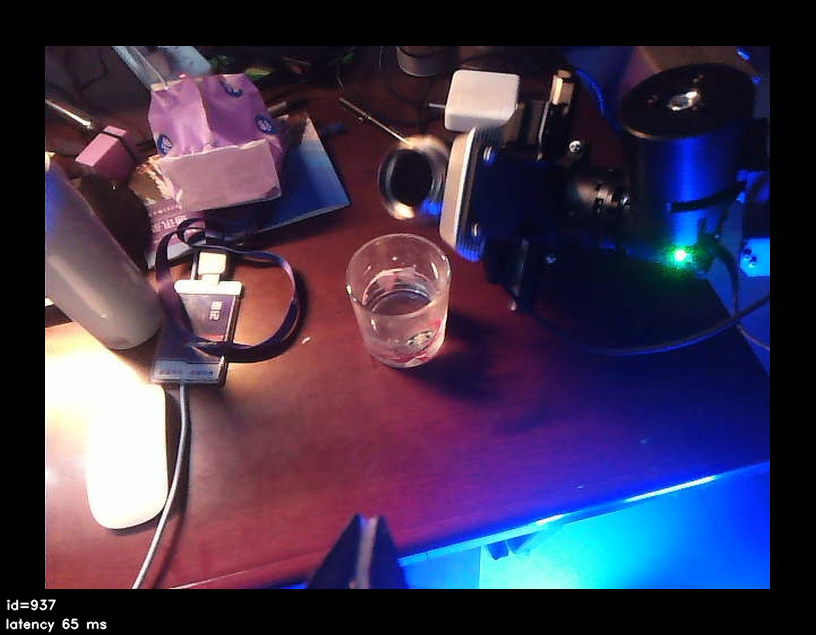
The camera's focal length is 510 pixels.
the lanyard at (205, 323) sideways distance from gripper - left: 7.3 inches
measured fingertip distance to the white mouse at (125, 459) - 14.9 inches
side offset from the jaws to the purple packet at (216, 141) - left: 6.8 inches
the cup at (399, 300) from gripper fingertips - 13.9 inches
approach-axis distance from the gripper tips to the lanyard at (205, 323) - 13.3 inches
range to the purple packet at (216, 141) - 18.1 inches
